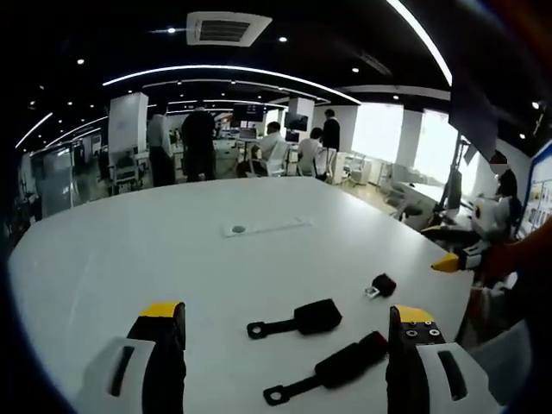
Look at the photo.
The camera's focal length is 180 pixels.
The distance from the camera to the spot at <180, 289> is 12.1 in.
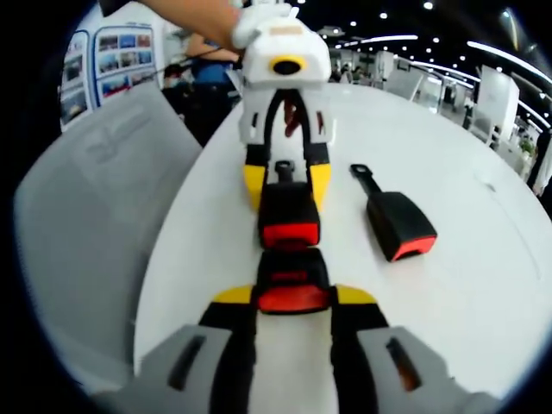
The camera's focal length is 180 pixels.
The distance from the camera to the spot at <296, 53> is 3.9 in.
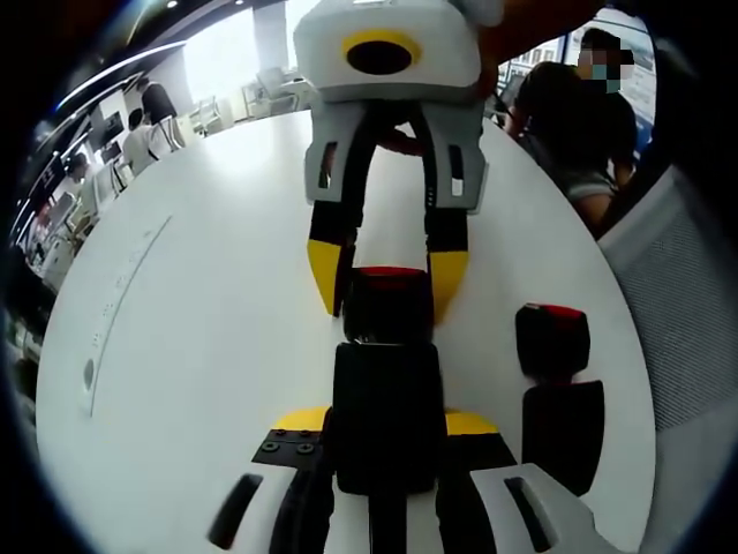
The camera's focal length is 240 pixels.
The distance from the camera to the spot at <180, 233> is 8.3 in.
